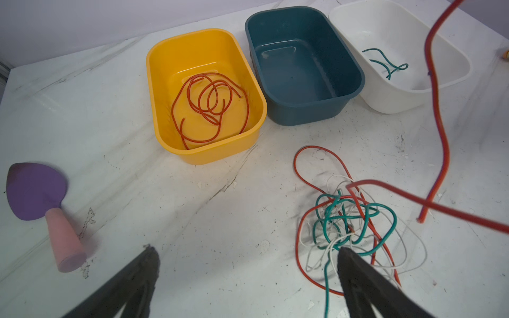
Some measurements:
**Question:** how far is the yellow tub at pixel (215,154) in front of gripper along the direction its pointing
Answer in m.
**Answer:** Approx. 0.176 m.

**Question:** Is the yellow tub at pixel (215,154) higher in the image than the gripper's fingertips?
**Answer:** Yep.

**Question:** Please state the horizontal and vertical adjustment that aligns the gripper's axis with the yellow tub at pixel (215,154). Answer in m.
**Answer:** It's 0.048 m to the left and 0.027 m down in the gripper's frame.

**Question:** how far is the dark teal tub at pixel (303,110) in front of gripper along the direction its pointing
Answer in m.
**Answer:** Approx. 0.208 m.

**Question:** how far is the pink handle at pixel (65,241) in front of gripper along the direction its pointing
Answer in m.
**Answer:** Approx. 0.097 m.

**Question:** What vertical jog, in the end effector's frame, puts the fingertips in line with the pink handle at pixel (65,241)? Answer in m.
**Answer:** It's 0.102 m down in the gripper's frame.

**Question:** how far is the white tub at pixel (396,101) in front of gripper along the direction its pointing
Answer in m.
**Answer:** Approx. 0.237 m.

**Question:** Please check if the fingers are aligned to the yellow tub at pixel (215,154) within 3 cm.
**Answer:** nope

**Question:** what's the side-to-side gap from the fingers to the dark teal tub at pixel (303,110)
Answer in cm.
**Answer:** It's 8.3 cm to the right.

